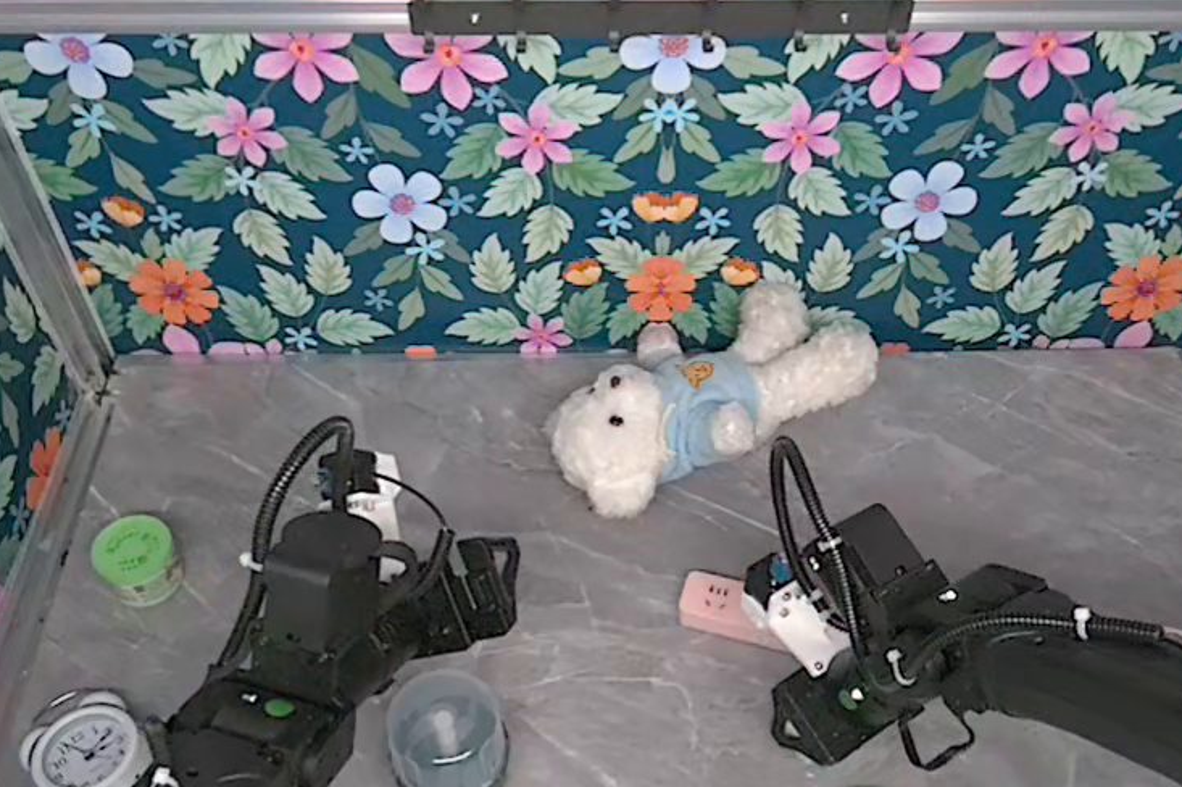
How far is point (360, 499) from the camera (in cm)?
76.1
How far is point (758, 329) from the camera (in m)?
1.167
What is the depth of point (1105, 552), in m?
1.079
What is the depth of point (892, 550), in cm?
75.2
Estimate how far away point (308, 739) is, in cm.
62.0
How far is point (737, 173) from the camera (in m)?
1.095
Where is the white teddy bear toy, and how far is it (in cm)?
(620, 431), 106.2 cm
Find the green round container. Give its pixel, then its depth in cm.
(134, 553), 102.0 cm
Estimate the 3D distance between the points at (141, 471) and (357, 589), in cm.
56.8
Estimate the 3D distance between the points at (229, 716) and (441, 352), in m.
0.682
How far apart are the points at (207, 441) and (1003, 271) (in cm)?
81.2
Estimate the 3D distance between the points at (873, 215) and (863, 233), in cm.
2.3
